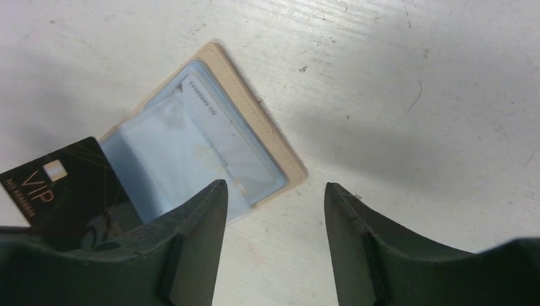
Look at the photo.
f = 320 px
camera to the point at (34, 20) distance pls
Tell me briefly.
Around 230 millimetres.
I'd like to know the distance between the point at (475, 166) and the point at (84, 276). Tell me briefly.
Approximately 193 millimetres.
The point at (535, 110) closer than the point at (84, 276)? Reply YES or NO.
NO
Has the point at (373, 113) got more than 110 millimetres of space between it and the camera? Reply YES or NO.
YES
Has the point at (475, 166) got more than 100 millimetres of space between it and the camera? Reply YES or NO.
YES
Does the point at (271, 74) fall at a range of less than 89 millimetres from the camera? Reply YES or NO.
NO
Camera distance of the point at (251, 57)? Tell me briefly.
Close to 193 millimetres.
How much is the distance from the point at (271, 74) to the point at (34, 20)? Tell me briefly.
Looks like 178 millimetres.
